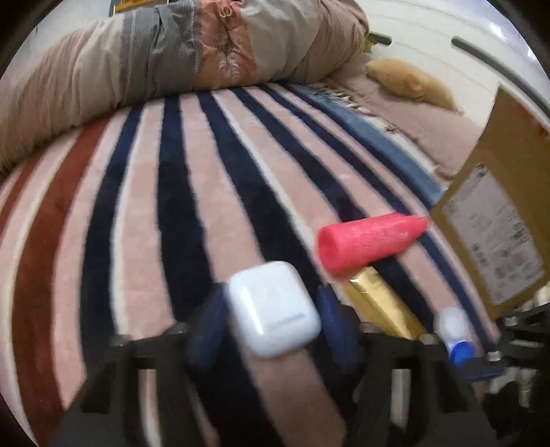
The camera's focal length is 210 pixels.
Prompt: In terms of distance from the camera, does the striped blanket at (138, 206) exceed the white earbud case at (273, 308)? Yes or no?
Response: yes

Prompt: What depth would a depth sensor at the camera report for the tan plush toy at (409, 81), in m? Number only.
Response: 0.292

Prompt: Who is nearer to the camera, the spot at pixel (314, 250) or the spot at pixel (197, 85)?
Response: spot at pixel (314, 250)

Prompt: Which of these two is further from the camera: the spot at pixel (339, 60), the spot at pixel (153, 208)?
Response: spot at pixel (339, 60)

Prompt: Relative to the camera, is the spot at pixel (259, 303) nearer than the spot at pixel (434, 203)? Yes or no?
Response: yes

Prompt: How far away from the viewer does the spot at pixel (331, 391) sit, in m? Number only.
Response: 0.091

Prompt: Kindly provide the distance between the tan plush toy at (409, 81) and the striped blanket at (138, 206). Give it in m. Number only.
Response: 0.524

